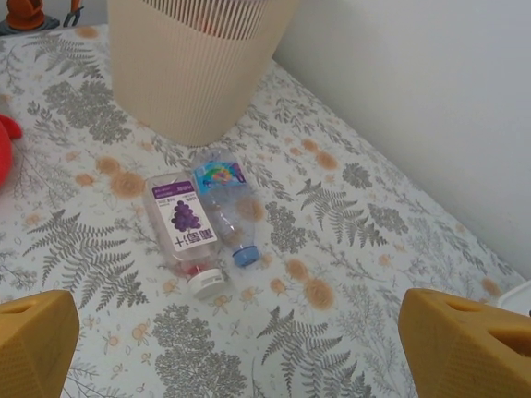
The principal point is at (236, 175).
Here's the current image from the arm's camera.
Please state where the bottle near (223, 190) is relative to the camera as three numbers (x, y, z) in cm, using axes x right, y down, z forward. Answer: (-1.6, 2.0, 47.5)
